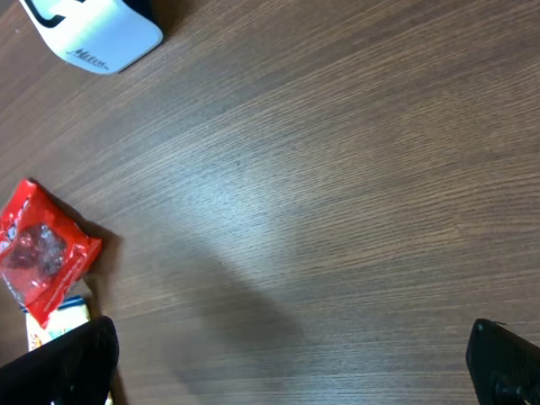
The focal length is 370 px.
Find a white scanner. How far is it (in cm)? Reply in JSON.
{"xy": [99, 33], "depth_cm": 29.6}
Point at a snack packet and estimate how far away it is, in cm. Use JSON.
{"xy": [34, 251], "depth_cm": 40.1}
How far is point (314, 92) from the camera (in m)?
0.276
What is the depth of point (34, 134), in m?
0.426
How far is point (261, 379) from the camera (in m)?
0.326
